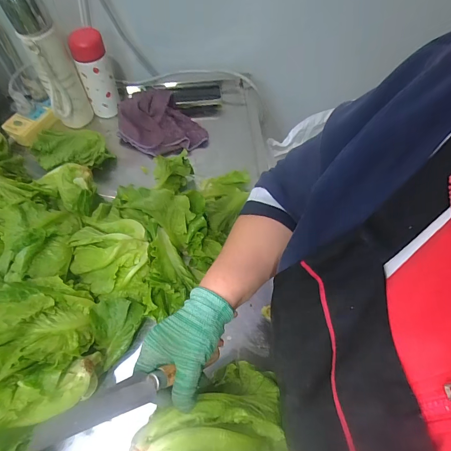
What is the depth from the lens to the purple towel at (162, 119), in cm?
64.8
